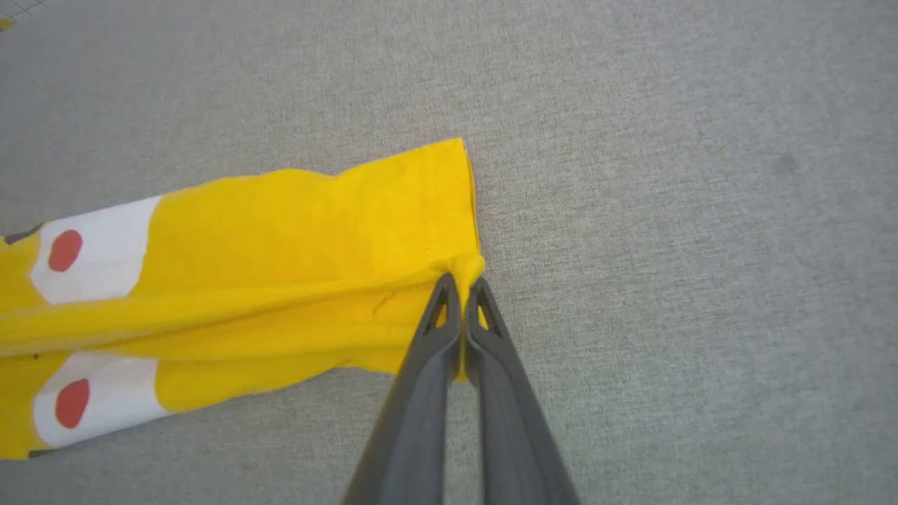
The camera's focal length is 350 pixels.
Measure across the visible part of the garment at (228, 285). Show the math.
True span ~ 8.8 cm
Opposite edges: (205, 183), (253, 392)
Span in the image = sqrt((253 - 205)**2 + (392 - 183)**2) = 214 px
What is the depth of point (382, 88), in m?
0.165
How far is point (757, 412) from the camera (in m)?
0.113
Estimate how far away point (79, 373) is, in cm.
14.2
